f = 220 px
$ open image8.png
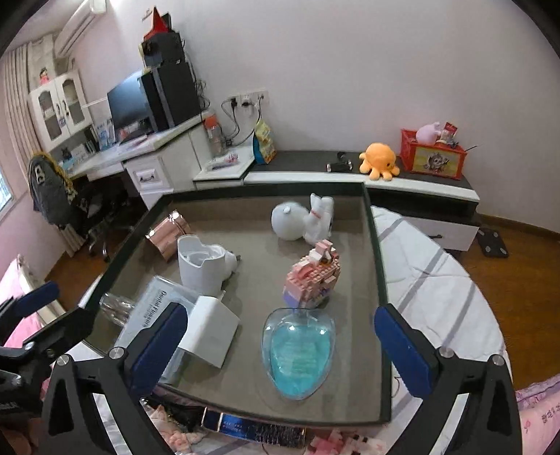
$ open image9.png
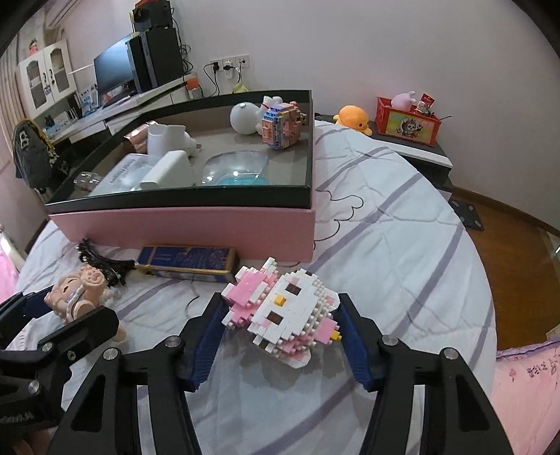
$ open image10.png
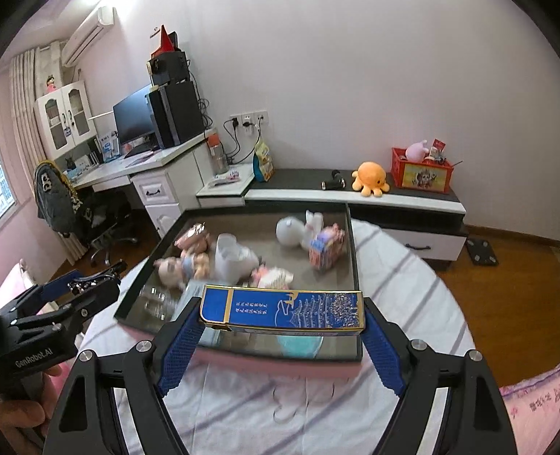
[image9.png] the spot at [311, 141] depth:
0.148 meters
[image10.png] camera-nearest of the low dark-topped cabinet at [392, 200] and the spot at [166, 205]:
The low dark-topped cabinet at [392, 200]
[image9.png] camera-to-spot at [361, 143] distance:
0.255 meters
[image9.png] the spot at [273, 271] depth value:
0.111 meters
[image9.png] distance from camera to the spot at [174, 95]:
1.010 meters
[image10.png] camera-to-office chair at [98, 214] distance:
1.335 meters
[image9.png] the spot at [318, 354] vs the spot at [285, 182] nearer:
The spot at [318, 354]
